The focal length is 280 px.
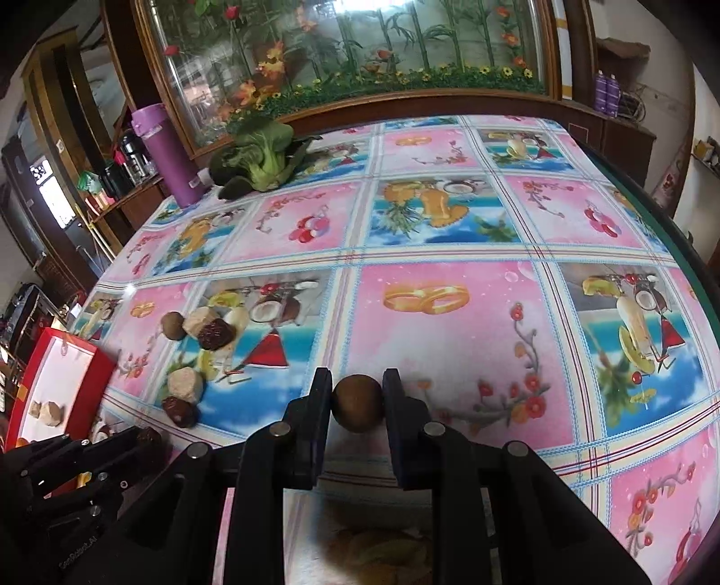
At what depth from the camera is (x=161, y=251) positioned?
321mm

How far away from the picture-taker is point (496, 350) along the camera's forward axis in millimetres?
136

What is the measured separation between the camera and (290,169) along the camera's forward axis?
1.138 ft

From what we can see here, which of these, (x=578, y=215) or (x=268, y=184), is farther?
(x=268, y=184)

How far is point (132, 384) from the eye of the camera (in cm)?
17.3

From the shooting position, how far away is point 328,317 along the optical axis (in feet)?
0.57

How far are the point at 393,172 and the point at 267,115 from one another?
3.536ft

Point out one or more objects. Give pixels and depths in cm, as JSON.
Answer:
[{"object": "desk", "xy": [450, 225], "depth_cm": 21.1}, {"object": "brown round fruit", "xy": [359, 403], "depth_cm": 10.8}]

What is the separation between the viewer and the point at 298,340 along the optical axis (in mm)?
168

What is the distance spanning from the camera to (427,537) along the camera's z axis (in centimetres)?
8.4

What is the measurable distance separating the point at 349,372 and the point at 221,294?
13.8cm

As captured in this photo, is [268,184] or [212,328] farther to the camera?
[268,184]

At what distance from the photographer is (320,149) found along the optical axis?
402 millimetres

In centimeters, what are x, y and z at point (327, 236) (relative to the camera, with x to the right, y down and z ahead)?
(-2.6, -5.8, 23.3)

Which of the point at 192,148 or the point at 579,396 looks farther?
the point at 192,148

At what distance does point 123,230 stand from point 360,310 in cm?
225.3

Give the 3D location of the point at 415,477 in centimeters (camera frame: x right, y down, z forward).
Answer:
(1.6, 4.6, 6.3)

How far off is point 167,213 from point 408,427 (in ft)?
1.85
